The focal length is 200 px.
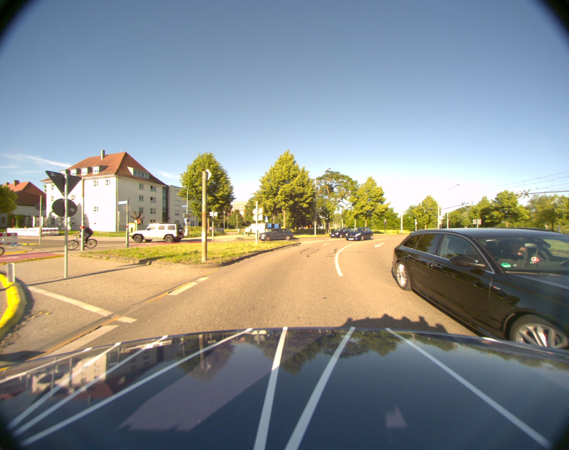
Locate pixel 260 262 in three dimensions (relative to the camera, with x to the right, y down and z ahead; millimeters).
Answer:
(-1170, 1670, 9456)

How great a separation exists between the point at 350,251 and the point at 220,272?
9.67 metres

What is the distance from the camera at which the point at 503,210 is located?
40.2 m

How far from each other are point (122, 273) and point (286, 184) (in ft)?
71.9

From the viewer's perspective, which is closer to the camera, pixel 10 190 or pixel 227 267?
pixel 227 267

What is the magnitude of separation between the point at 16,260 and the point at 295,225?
1641 inches

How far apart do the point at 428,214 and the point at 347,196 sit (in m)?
24.2

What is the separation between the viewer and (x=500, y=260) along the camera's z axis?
12.5ft

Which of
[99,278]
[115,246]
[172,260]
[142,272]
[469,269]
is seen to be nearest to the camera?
[469,269]

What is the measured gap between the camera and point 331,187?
46.5 metres

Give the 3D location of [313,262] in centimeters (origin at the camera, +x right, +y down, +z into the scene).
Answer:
(141, 173, 1000)

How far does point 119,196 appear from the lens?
41.2m

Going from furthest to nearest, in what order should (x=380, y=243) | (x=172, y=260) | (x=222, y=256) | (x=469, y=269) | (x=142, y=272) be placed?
(x=380, y=243), (x=222, y=256), (x=172, y=260), (x=142, y=272), (x=469, y=269)

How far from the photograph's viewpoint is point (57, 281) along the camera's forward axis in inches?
248

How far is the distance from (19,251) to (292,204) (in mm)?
22743

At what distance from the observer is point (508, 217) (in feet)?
134

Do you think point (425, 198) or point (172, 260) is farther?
point (425, 198)

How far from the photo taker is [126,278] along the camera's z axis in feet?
21.6

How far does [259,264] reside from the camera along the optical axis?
9010 millimetres

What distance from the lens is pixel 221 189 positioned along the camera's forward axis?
27.7 m

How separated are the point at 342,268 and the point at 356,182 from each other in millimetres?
35244

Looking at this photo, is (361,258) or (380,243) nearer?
(361,258)

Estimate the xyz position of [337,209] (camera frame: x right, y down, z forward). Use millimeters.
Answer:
(10647, -3682, 41218)
